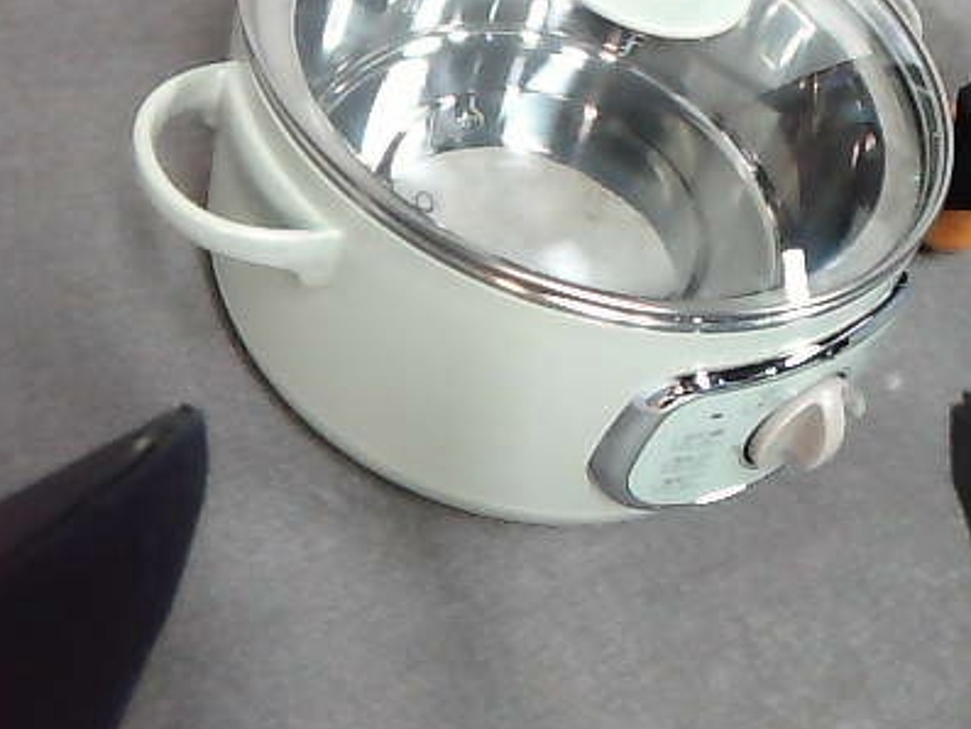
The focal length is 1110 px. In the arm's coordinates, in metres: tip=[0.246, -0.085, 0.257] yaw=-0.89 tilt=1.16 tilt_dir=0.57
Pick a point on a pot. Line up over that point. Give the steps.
Pot: pixel (514, 358)
Spot straight below the gripper: below the image
Gap right in the image ~ 0.015 m
Gap up in the image ~ 0.110 m
Image right, in the arm's axes = (cos(yaw), sin(yaw)) = (cos(-0.89), sin(-0.89)) = (0.629, -0.777)
Image up, in the arm's axes = (-sin(yaw), cos(yaw)) = (0.777, 0.629)
Move = gap right * image right + gap up * image up = 0.015 * (0.629, -0.777) + 0.110 * (0.777, 0.629) = (0.095, 0.058) m
Goal = tip + move = (0.246, -0.085) + (0.095, 0.058) = (0.341, -0.027) m
Distance to move = sqrt(0.095**2 + 0.058**2) = 0.111 m
Lined up before the move (within 0.02 m)? 0.111 >= 0.02, so no
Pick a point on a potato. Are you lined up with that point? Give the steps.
Potato: pixel (964, 231)
Spot straight below the gripper: below the image
Gap right in the image ~ 0.245 m
Gap up in the image ~ 0.297 m
Image right, in the arm's axes = (cos(yaw), sin(yaw)) = (cos(-0.89), sin(-0.89)) = (0.629, -0.777)
Image up, in the arm's axes = (-sin(yaw), cos(yaw)) = (0.777, 0.629)
Move = gap right * image right + gap up * image up = 0.245 * (0.629, -0.777) + 0.297 * (0.777, 0.629) = (0.385, -0.004) m
Goal = tip + move = (0.246, -0.085) + (0.385, -0.004) = (0.631, -0.089) m
Distance to move = sqrt(0.385**2 + (-0.004)**2) = 0.385 m
Lined up (within 0.02 m)? 0.385 >= 0.02, so no
